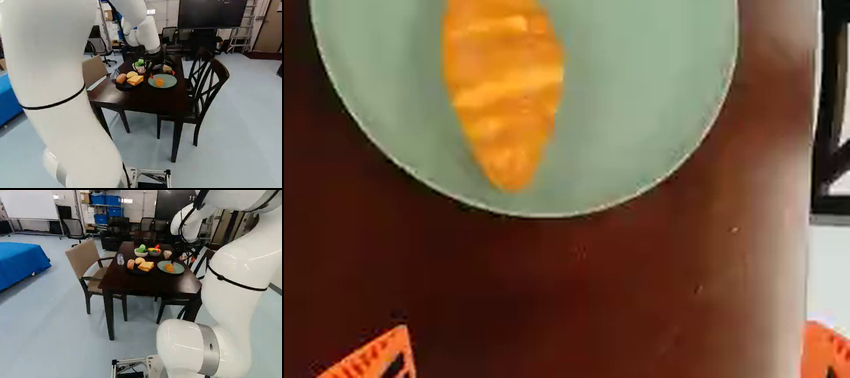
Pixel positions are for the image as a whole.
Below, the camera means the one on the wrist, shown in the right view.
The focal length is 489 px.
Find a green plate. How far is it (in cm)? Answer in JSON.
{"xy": [640, 114], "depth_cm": 31.6}
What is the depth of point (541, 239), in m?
0.31
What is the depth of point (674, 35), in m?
0.32
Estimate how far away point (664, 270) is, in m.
0.33
